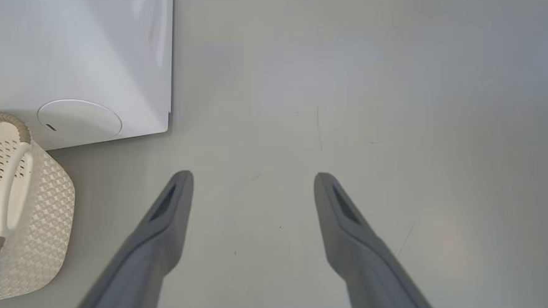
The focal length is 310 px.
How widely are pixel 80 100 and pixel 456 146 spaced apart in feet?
1.701

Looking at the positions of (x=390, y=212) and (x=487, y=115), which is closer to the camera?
(x=390, y=212)

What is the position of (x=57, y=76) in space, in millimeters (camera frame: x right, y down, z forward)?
(-253, -90, 327)

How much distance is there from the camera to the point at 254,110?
0.501m

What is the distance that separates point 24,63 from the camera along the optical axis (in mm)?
300

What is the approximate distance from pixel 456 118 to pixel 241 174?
0.329 m

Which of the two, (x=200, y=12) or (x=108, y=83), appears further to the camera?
(x=200, y=12)

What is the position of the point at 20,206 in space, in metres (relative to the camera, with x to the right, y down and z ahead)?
(-0.268, 0.057, 0.300)

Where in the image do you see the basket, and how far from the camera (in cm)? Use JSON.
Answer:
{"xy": [44, 218], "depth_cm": 34.4}

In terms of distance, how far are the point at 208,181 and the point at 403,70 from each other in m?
0.367

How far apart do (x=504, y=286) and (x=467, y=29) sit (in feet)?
1.385

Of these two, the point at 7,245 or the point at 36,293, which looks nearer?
the point at 7,245

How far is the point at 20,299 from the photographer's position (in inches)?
15.08

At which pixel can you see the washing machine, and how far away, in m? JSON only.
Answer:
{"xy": [32, 0], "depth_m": 0.242}

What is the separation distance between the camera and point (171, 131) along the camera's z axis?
49.1 centimetres

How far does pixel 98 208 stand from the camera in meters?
0.437

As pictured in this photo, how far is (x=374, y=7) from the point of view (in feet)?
1.945

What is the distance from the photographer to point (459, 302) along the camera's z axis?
1.199 feet

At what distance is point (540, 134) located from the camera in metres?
0.453
